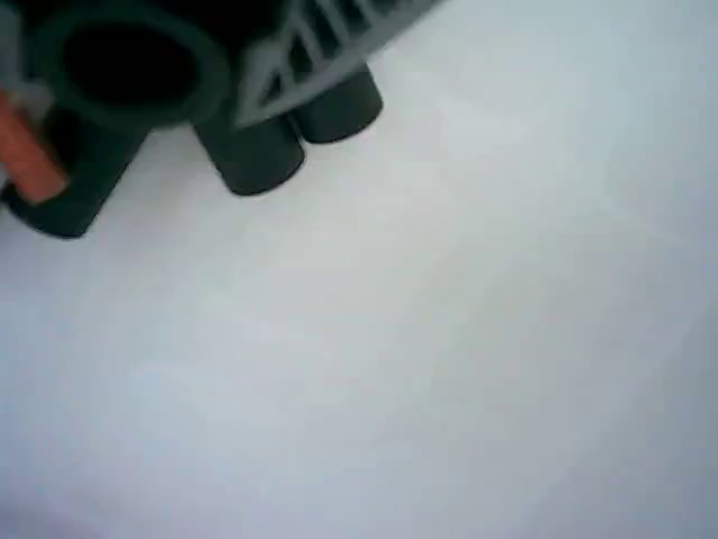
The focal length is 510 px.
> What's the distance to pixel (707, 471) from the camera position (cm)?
I'd say 18 centimeters.
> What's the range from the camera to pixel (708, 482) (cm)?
Depth: 18 centimeters.
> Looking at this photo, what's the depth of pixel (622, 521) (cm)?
The depth is 18 centimeters.
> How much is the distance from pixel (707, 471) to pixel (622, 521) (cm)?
Best guess: 4 centimeters.
